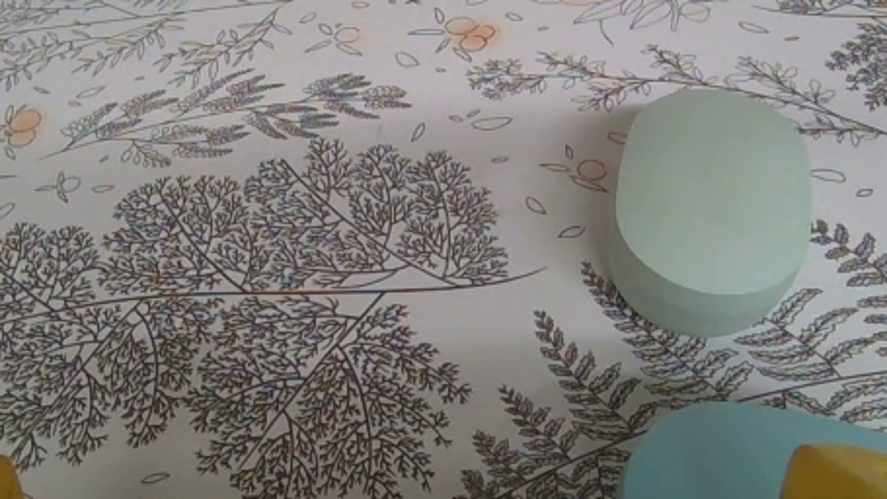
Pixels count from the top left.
Input: Which way should the pale green case at (712, 209) slide to get farther from the centre of the photo, left or right?
Output: Right.
Input: If you stood in front of the camera looking at it, would the pale green case at (712, 209) be on your left?
Output: Yes.
